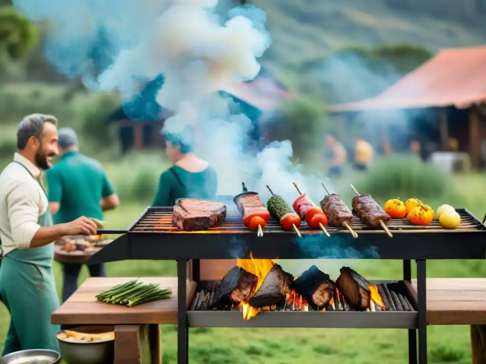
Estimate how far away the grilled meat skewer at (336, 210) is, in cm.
366.8
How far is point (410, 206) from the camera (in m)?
3.943
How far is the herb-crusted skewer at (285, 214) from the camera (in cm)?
377.9
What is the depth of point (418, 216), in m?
3.713
